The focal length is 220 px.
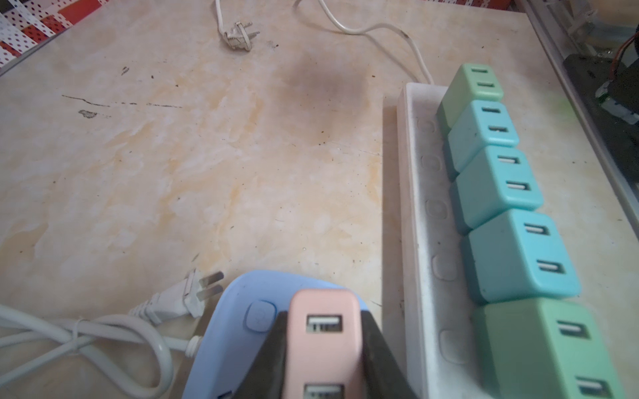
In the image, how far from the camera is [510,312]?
4.20 inches

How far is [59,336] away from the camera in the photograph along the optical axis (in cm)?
13.3

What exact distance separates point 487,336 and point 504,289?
0.027m

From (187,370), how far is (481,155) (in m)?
0.227

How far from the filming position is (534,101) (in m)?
0.280

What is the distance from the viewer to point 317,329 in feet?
0.257

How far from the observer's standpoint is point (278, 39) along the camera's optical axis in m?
0.330

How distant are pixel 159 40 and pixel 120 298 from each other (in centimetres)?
33.4

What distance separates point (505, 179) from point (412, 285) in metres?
0.082

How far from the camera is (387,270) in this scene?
17.7 cm

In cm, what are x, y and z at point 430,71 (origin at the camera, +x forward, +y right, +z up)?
(30.3, 14.3, 15.8)

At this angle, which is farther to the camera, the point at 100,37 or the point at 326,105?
the point at 100,37

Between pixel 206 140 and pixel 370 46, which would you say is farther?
pixel 370 46

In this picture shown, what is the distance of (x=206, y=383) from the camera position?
0.385 feet

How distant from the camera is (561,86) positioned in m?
0.300

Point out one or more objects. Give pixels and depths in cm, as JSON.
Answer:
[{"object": "pink plug", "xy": [323, 345], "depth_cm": 7.4}, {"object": "white power strip", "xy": [414, 207], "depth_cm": 17.0}]

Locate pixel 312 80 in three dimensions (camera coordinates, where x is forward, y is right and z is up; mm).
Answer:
(287, -15, 140)

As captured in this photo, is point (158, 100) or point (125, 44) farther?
point (125, 44)
